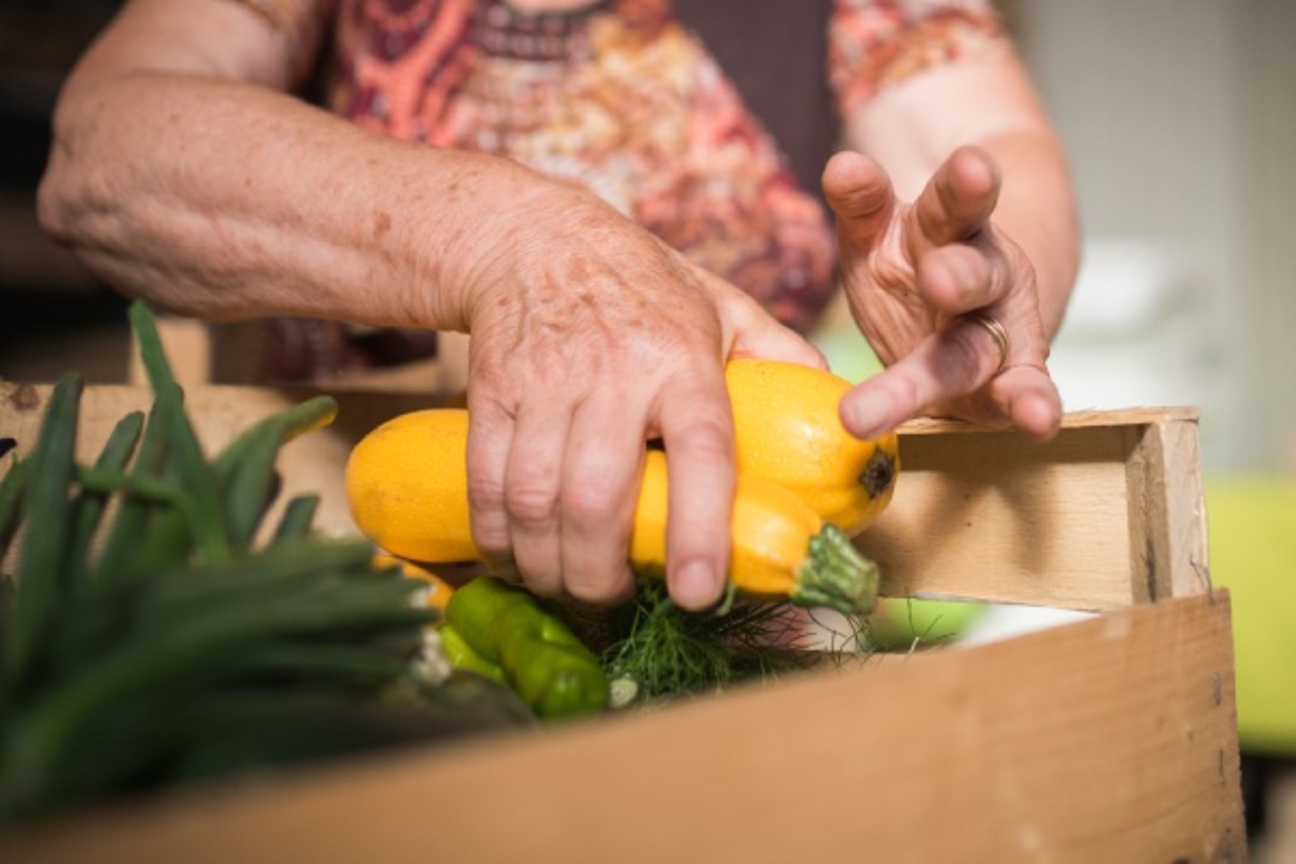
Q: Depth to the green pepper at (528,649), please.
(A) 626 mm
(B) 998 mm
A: (A) 626 mm
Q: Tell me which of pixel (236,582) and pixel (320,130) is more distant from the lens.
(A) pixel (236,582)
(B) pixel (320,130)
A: (B) pixel (320,130)
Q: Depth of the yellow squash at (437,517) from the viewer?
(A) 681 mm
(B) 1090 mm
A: (A) 681 mm
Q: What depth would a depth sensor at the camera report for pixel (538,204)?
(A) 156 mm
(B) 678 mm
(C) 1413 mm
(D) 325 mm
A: (B) 678 mm
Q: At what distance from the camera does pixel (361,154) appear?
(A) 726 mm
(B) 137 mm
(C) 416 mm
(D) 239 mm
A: (A) 726 mm
